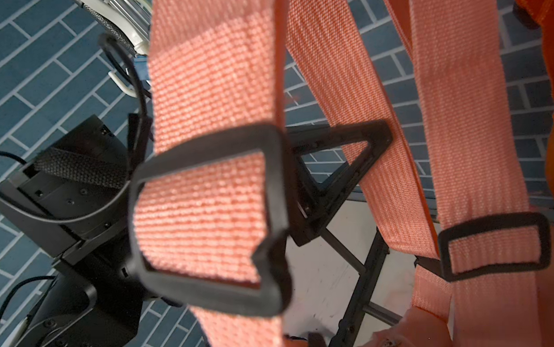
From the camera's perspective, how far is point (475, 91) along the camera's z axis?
5.65 inches

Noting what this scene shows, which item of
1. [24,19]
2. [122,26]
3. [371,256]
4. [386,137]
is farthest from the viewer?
[24,19]

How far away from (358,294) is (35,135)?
0.668 m

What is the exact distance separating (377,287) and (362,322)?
62 millimetres

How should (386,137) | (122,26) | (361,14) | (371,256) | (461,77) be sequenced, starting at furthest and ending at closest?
(371,256), (361,14), (122,26), (386,137), (461,77)

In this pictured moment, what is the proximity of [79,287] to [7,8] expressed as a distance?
0.644 metres

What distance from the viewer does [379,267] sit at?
54.3cm

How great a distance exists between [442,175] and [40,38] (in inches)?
29.55

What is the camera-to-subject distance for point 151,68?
0.073m

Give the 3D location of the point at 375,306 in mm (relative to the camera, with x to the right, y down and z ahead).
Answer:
(170, 213, 506)

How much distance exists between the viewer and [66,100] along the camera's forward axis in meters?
0.635

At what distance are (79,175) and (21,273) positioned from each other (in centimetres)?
58.5

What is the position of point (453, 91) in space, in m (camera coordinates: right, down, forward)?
(0.089, -0.038, 0.146)

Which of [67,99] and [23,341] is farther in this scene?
[67,99]

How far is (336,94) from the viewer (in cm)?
17.5

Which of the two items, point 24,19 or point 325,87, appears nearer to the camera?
point 325,87

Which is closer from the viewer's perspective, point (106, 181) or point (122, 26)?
point (106, 181)

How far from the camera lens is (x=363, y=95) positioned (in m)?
0.170

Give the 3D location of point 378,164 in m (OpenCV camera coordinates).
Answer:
(0.063, -0.005, 0.182)

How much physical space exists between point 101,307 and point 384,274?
0.469 meters

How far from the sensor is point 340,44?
167mm

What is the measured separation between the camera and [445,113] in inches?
5.86

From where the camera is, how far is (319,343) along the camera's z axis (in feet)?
0.289
